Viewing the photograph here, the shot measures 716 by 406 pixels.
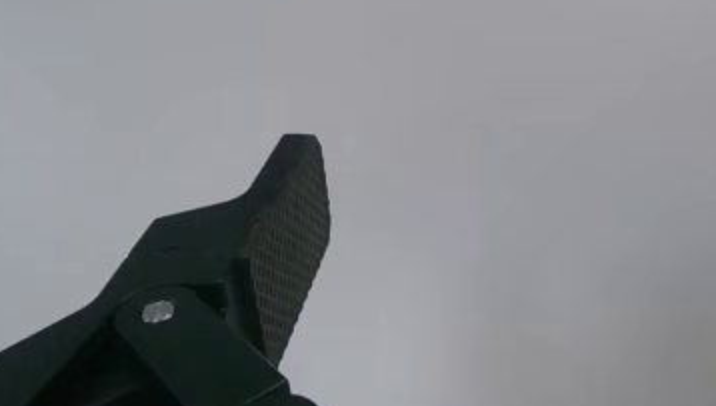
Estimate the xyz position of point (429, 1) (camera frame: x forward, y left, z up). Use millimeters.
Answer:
(450, -37, 105)

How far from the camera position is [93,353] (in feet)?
0.360

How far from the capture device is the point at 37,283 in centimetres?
53.8

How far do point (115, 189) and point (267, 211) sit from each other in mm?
422

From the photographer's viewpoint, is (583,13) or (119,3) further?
(119,3)

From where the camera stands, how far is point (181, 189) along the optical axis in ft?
1.658

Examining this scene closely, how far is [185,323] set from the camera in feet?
0.340

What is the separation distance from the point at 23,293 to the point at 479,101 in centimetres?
28.5

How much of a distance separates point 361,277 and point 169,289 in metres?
0.311

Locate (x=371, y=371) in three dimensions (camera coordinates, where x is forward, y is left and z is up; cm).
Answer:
(39.9, -0.8, -7.3)

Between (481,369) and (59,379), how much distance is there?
0.281m

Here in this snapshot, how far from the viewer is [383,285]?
1.351 ft

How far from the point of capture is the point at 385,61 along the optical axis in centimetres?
45.3

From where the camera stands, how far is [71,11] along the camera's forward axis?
2.031 feet

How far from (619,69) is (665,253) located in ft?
0.295

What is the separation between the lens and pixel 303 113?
1.553 ft

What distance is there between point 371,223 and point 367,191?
0.017 meters

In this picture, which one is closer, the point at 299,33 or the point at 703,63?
the point at 703,63

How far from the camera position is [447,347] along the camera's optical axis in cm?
38.1

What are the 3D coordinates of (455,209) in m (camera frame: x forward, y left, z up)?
(0.402, -0.045, -0.003)
